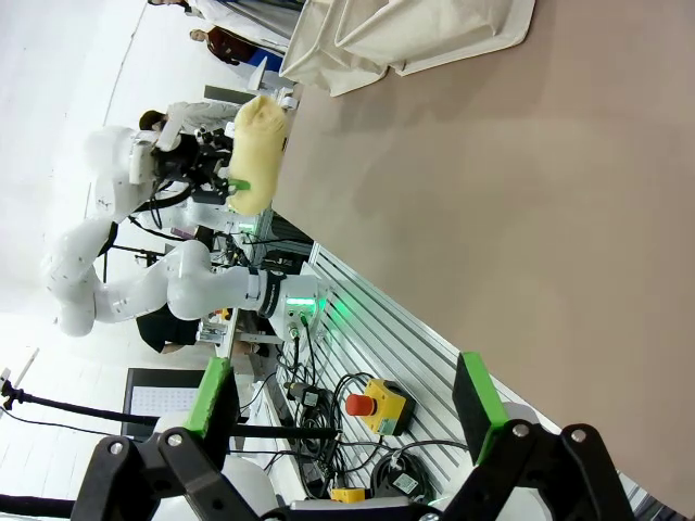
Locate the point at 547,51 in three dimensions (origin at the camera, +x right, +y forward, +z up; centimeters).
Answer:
(19.5, 31.4, 21.2)

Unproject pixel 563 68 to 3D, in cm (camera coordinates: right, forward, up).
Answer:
(19.8, 29.7, 18.4)

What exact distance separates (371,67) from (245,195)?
11.98 inches

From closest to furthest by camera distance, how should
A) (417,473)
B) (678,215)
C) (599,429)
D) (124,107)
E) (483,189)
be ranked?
(678,215) < (599,429) < (483,189) < (417,473) < (124,107)

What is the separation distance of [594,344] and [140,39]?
573.1cm

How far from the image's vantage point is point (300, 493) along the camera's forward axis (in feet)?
2.832

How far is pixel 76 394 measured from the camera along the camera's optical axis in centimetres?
333.4

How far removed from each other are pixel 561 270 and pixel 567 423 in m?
0.118

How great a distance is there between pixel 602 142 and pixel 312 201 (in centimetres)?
63.8

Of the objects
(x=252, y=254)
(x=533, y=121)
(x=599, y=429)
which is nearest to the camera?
(x=599, y=429)

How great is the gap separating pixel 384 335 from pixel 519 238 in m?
0.461

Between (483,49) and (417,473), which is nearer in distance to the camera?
(483,49)

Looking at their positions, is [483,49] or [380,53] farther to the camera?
[380,53]

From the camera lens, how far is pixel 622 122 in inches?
9.48

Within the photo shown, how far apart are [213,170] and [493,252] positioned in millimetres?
483

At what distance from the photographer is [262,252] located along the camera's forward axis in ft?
6.574

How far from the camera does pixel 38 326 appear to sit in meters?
3.981

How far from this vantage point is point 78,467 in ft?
8.257

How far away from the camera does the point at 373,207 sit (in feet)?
1.917

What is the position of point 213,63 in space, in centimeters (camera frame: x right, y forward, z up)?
(-181.6, 466.8, 276.1)

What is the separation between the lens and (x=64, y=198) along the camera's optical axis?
13.684 feet

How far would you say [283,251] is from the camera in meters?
2.039

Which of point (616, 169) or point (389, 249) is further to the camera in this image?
point (389, 249)
